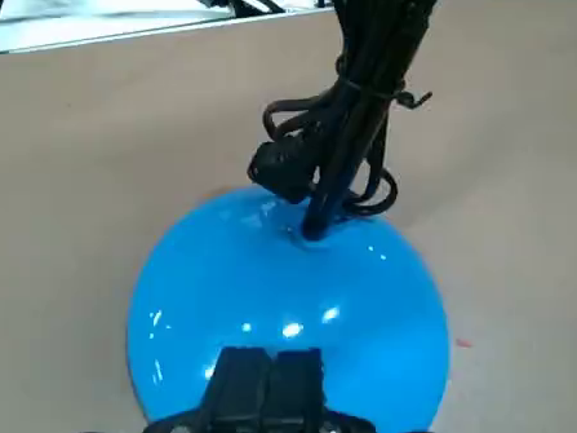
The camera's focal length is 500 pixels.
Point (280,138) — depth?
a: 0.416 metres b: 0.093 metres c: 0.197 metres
c
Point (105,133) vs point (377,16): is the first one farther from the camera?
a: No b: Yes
b
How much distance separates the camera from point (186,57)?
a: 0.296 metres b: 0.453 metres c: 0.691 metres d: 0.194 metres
a
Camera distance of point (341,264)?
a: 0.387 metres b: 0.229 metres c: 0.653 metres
b
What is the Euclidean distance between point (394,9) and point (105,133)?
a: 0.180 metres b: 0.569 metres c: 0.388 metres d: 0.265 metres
a
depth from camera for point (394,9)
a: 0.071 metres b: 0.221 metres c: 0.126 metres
c
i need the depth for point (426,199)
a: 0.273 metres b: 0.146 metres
a
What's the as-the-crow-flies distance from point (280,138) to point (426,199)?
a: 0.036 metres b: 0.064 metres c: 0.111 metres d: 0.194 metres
c
